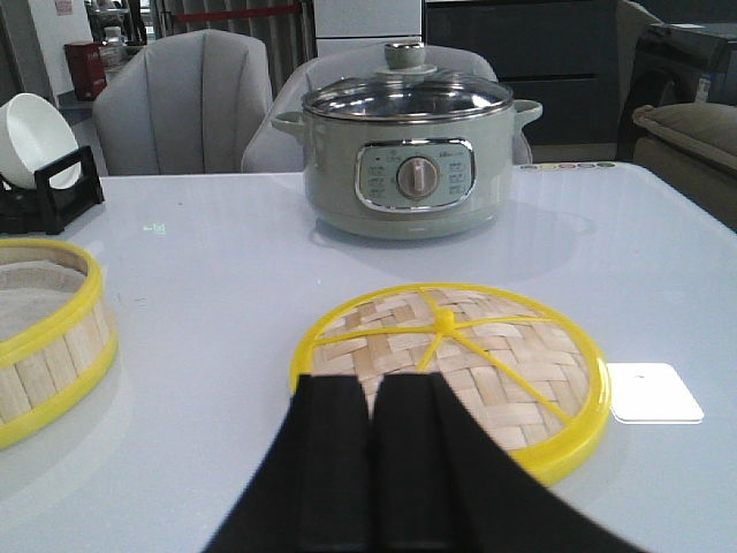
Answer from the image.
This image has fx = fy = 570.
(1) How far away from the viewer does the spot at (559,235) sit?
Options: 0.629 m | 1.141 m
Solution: 0.629 m
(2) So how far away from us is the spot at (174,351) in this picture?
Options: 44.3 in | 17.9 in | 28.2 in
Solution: 17.9 in
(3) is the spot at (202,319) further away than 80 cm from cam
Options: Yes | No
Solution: No
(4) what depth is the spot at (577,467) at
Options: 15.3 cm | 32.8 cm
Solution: 32.8 cm
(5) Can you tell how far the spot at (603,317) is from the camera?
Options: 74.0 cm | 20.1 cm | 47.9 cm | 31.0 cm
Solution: 47.9 cm
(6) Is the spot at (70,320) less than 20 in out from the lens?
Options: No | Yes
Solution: Yes
